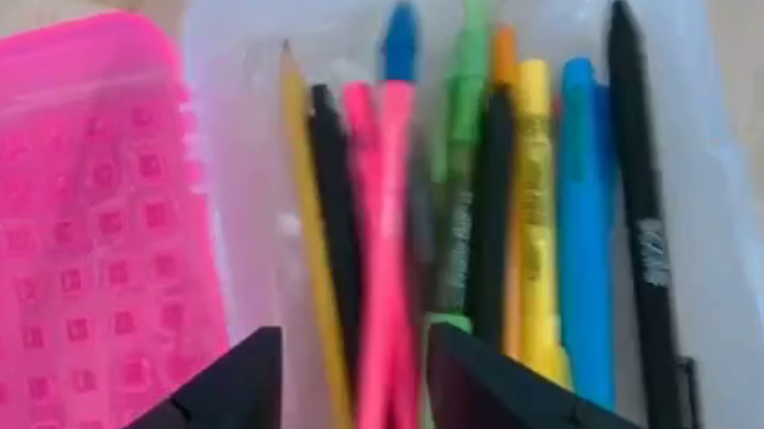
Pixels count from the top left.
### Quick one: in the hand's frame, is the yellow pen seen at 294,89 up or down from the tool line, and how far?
It's 4.1 centimeters up in the gripper's frame.

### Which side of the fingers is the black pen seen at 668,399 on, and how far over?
Close to 8.9 centimeters right.

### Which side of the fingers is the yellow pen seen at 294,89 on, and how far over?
Close to 1.4 centimeters left.

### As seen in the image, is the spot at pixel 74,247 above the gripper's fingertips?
Yes.

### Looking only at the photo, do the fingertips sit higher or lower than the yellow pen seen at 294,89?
The fingertips are lower in the photo.

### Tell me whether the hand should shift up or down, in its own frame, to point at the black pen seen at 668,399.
You'd move down.

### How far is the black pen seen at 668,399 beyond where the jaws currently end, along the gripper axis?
That'd be 4.0 centimeters.

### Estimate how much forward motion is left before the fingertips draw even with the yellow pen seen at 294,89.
Around 9.0 centimeters forward.

